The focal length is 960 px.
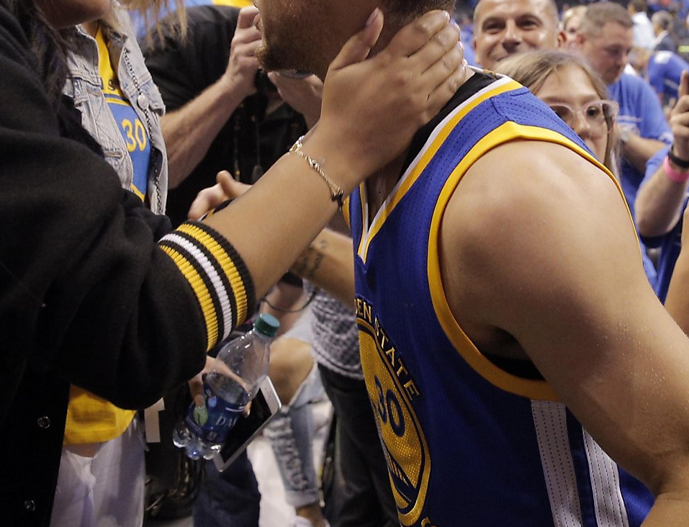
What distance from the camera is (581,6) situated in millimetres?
5403

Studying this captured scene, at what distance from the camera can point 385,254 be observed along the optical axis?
134cm

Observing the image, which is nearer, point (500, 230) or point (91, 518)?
point (500, 230)

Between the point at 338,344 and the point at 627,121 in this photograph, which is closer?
the point at 338,344

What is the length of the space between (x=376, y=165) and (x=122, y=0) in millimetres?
1272

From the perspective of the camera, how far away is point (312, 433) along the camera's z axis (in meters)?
4.34

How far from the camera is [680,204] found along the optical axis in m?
3.07

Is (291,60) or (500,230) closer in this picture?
(500,230)

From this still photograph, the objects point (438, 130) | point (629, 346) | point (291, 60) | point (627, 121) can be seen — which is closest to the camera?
point (629, 346)

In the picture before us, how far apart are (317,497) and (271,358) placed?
1077 mm

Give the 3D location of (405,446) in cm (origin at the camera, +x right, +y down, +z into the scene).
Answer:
(8, 26, 142)

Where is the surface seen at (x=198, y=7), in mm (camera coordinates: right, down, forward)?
(-413, -724, 2657)

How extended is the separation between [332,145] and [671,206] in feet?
7.04

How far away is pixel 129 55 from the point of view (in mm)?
1967

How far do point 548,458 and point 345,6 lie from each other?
0.72 m

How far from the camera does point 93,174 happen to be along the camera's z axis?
3.05 feet

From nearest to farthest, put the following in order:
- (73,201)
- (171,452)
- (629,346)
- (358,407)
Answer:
1. (73,201)
2. (629,346)
3. (171,452)
4. (358,407)

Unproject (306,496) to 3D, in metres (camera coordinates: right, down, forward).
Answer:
(-0.16, 0.94, 4.00)

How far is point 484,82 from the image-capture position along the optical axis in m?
1.38

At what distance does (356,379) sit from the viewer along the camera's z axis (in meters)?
2.89

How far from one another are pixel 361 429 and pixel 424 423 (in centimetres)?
156

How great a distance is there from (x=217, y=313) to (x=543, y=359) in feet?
1.25

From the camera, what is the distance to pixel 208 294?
40.1 inches
